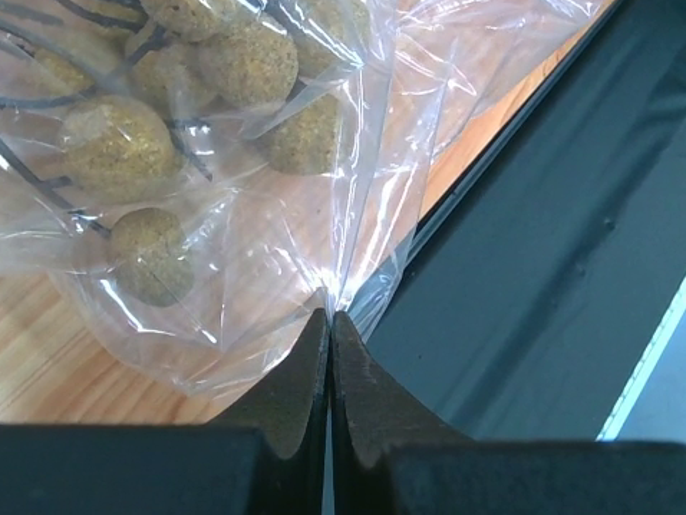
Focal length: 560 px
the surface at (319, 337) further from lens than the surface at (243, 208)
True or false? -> False
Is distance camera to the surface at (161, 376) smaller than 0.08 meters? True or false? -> False
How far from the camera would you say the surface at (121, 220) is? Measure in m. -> 0.148 meters
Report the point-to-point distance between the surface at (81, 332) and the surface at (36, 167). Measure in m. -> 0.045 meters
